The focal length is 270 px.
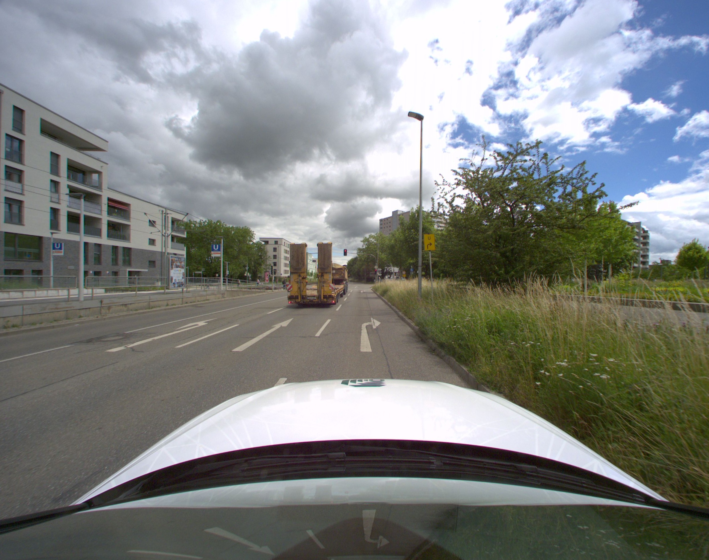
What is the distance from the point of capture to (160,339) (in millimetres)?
6971

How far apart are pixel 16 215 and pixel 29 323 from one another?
28573 millimetres

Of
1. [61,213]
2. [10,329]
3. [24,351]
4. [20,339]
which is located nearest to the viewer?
[24,351]

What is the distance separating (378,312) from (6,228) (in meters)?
35.8

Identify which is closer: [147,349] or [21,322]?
[147,349]

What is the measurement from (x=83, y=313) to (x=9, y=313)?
2140 millimetres

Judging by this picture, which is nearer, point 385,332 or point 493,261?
point 385,332

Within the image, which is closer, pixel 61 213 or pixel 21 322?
pixel 21 322

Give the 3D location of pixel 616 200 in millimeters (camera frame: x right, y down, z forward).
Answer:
(19487, -5839, 20141)

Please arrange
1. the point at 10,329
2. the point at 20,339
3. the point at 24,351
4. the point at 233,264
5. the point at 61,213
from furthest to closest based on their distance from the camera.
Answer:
1. the point at 233,264
2. the point at 61,213
3. the point at 10,329
4. the point at 20,339
5. the point at 24,351

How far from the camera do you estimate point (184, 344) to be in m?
6.45

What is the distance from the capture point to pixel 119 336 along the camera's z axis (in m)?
7.57

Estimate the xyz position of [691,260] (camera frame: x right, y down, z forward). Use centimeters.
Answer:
(3852, -201, 3080)

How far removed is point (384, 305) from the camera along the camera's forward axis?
49.2 ft

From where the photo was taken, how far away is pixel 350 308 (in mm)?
13985

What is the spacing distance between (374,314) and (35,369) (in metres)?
9.18

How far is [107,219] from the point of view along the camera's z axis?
33805 mm

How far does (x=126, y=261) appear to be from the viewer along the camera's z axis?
37.1 metres

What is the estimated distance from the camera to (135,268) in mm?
38157

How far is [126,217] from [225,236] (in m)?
36.7

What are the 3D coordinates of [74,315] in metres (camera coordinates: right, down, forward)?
(-10.37, 1.33, 9.66)

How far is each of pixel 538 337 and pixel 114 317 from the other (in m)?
14.3

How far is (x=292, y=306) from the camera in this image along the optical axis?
1446 centimetres
